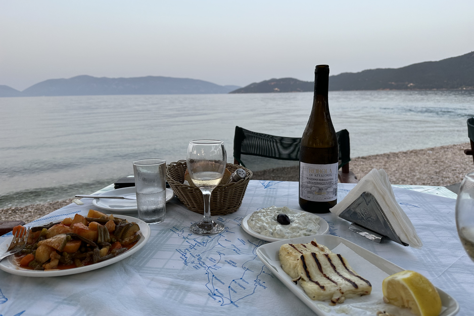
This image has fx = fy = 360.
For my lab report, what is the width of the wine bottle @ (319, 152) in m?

0.079m

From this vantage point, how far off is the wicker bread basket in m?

0.711m

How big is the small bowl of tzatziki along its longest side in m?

0.150m

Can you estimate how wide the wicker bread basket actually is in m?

0.156m

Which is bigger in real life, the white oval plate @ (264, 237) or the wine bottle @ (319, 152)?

the wine bottle

